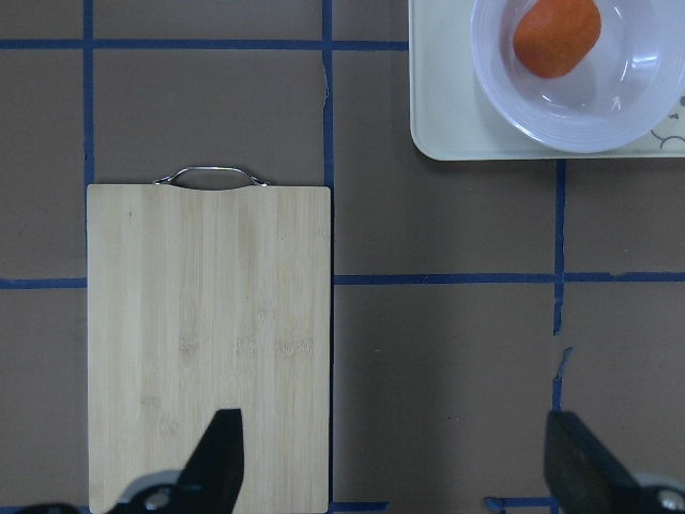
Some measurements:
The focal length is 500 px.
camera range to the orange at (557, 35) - 17.4 in
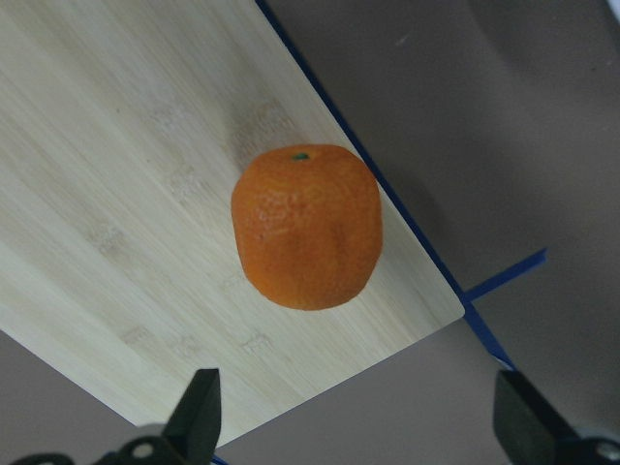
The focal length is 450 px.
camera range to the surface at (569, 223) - 10.8 in
